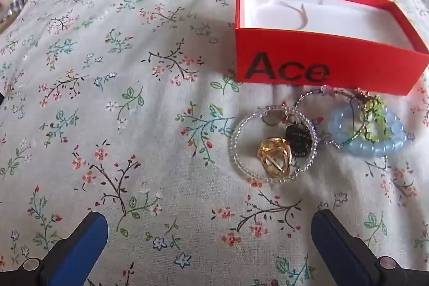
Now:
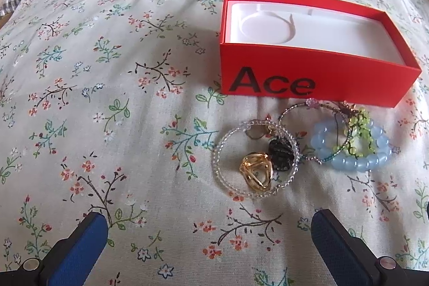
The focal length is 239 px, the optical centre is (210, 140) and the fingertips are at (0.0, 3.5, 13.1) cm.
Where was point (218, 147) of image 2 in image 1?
[235, 133]
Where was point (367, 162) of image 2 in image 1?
[384, 147]
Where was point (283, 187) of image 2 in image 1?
[303, 171]
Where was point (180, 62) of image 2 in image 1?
[194, 51]
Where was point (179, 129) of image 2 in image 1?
[195, 116]
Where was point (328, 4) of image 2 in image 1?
out of view
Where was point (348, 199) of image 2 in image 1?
[367, 184]
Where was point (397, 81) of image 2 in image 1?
[408, 67]
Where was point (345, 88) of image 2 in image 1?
[358, 74]
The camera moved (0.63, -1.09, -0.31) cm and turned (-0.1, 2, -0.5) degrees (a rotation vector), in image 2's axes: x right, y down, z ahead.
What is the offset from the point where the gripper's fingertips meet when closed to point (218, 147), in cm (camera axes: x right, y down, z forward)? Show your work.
Match in image 1: (235, 133)
Lens distortion: small
Without the rotation = (235, 133) rotated by (0.1, -2, 0.5) degrees = (227, 133)
Parallax in y = 133 - 147 = -14 px
Pixels from centre = 133 - 140 = -7 px
Depth = (focal length * move down - pixels from centre * move ahead) / parallax = (239 * (-1.09) - (-7) * (-0.31)) / (-14) = (-260.51 - 2.17) / (-14) = -262.68 / (-14) = 18.8 cm
Right of the camera = (x - centre x) * depth / focal length = (218 - 210) * 18.8 / 239 = 0.6 cm
Down from the camera = (y - centre y) * depth / focal length = (147 - 140) * 18.8 / 239 = 0.6 cm
Offset = (right, down, depth) - fingertips = (0.6, 0.6, 18.8) - (0.0, 3.5, 13.1) = (0.6, -2.9, 5.7) cm
Between the fingers? no
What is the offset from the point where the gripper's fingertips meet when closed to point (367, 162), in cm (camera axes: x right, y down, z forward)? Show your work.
Match in image 1: (384, 147)
Lens distortion: too large to triangulate
Depth ≈ 15.9 cm
Right of the camera ≈ 12.5 cm
Down from the camera ≈ 1.8 cm
Offset = (right, down, depth) - fingertips = (12.5, 1.8, 15.9) - (0.0, 3.5, 13.1) = (12.5, -1.7, 2.8) cm
Between the fingers? no
